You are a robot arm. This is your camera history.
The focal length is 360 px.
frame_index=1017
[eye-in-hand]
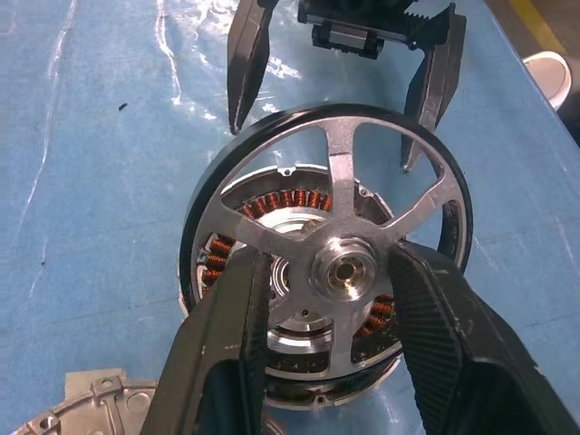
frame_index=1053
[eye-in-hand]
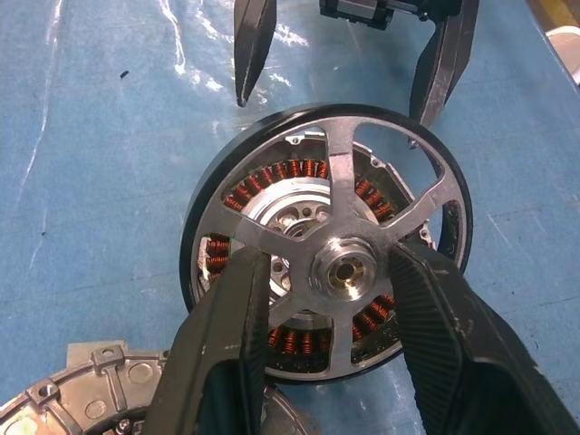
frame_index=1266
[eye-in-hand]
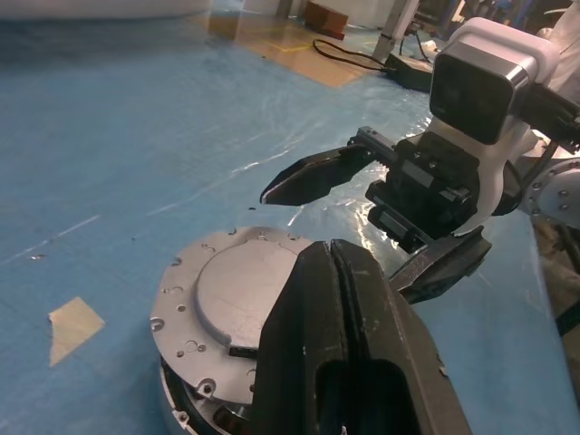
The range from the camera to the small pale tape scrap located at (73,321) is 7.0 inches.
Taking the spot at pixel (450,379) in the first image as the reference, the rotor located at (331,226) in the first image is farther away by 1.2 inches.
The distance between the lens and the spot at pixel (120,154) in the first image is 7.7 inches.
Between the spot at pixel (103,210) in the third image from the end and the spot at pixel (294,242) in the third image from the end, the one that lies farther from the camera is the spot at pixel (103,210) in the third image from the end.
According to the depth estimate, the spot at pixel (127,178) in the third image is 11.0 inches from the camera.
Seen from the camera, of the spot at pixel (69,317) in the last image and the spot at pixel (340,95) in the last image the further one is the spot at pixel (340,95) in the last image.
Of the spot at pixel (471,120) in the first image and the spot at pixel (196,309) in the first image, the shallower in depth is the spot at pixel (196,309) in the first image.
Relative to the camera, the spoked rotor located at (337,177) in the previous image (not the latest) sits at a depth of 3.7 inches.
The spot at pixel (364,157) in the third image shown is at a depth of 8.3 inches.
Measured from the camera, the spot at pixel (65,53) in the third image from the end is 8.8 inches away.
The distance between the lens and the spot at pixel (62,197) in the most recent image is 9.5 inches.
